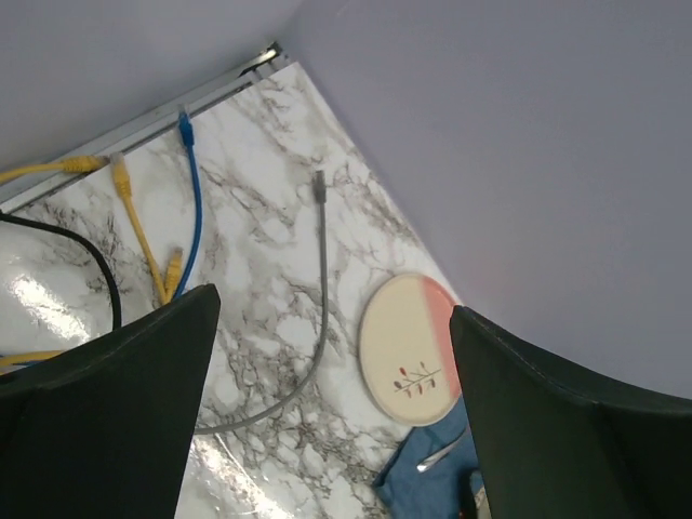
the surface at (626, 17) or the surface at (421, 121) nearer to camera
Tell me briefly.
The surface at (626, 17) is the nearer one.
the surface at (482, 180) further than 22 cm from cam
yep
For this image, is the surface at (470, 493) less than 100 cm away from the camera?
yep
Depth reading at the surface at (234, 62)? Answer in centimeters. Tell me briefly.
About 50.6 cm.
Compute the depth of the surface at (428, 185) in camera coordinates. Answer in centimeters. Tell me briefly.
57.3 cm.
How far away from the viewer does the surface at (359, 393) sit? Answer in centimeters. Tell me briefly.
Roughly 53.7 cm.
